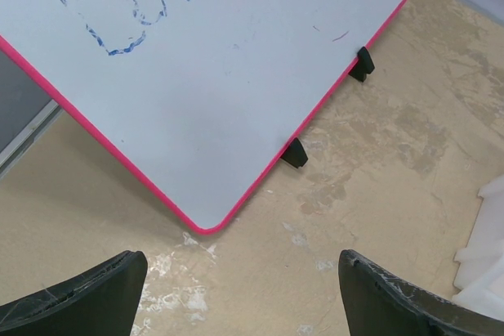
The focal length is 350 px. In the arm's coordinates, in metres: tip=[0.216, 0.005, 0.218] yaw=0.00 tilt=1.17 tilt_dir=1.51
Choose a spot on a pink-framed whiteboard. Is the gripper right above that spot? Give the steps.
Pink-framed whiteboard: pixel (194, 81)
Spot straight below the gripper: (218, 294)
Gap right in the image ≈ -0.032 m
Gap up in the image ≈ 0.160 m
Image right, in the arm's axes = (cos(yaw), sin(yaw)) = (cos(0.00), sin(0.00)) = (1.000, 0.000)
Image up, in the arm's axes = (-sin(yaw), cos(yaw)) = (0.000, 1.000)
Move = gap right * image right + gap up * image up = -0.032 * (1.000, 0.000) + 0.160 * (0.000, 1.000) = (-0.032, 0.160) m
Goal = tip + move = (0.216, 0.005) + (-0.032, 0.160) = (0.184, 0.165) m
Distance to move = sqrt((-0.032)^2 + 0.160^2) = 0.163 m
Lined up (within 0.02 m)? 0.163 >= 0.02, so no
